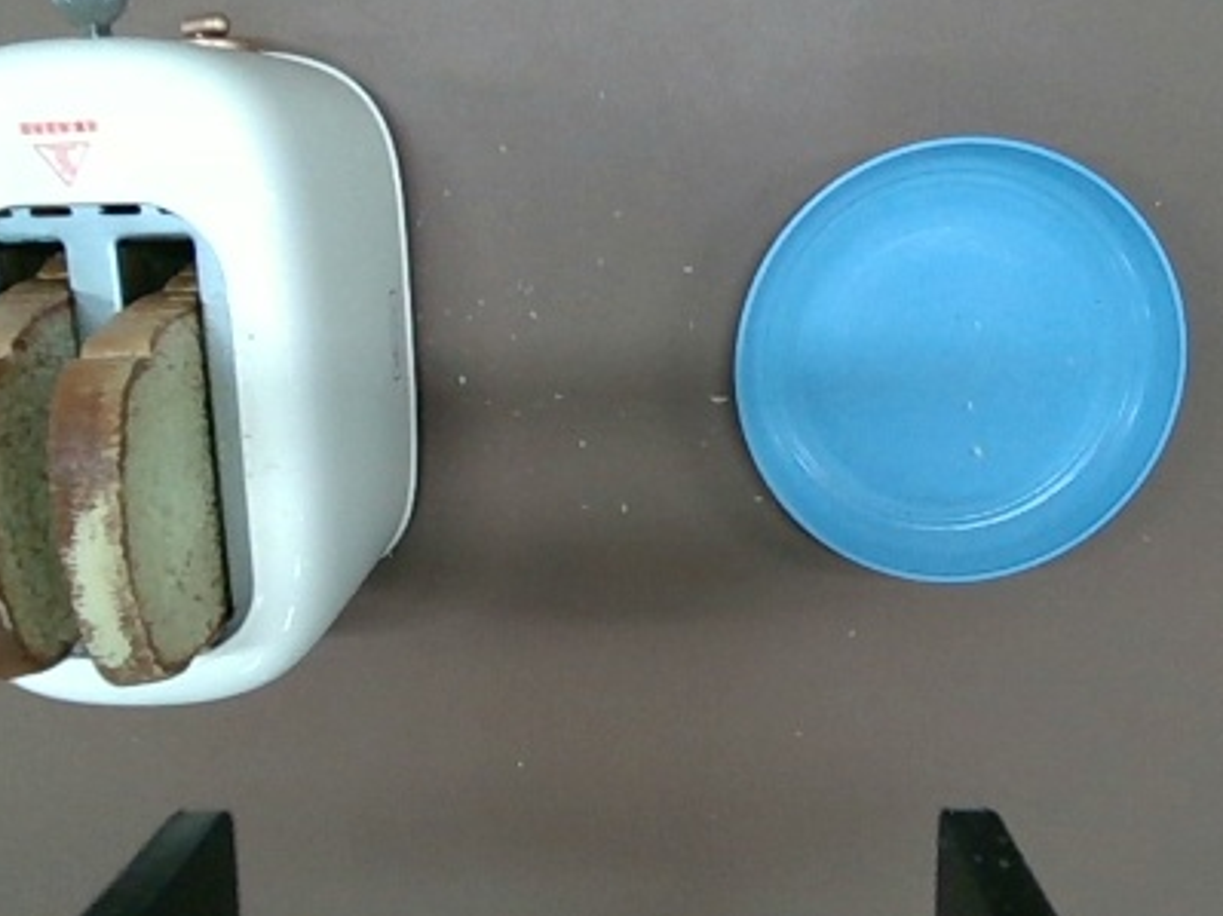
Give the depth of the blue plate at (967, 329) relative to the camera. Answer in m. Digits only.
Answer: 0.534
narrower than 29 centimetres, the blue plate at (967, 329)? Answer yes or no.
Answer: Yes.
